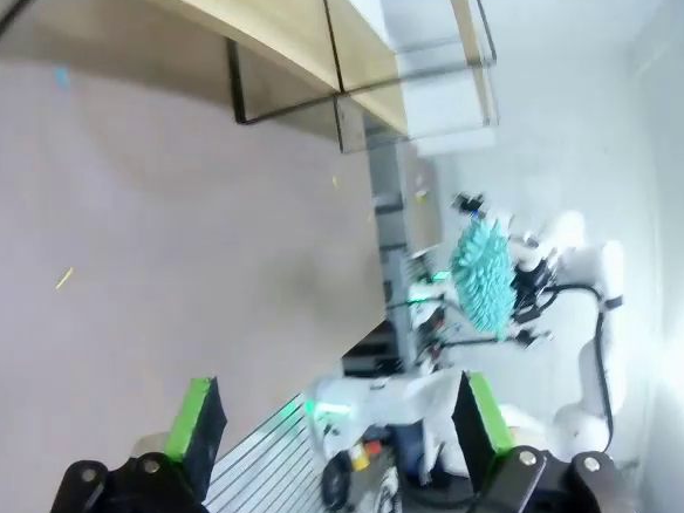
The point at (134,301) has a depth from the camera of 0.38 meters.
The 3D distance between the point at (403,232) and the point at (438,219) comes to 0.96 meters.
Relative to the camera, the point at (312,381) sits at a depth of 0.70 meters.
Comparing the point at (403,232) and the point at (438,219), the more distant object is the point at (438,219).
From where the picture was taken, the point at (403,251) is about 2.08 meters away.
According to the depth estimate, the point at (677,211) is 2.29 meters from the camera.
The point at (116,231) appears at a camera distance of 0.37 meters.
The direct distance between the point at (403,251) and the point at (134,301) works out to 1.78 meters.
